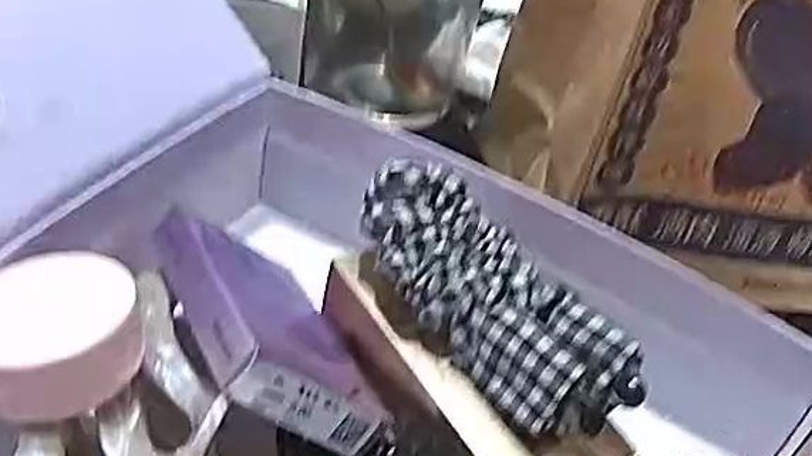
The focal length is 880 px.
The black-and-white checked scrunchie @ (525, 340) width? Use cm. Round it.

3 cm

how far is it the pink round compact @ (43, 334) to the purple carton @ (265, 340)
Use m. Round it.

0.05 m

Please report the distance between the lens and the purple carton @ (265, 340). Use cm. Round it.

21 cm

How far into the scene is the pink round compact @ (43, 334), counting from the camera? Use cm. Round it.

20 cm

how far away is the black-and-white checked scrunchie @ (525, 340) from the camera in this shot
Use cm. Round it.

22 cm

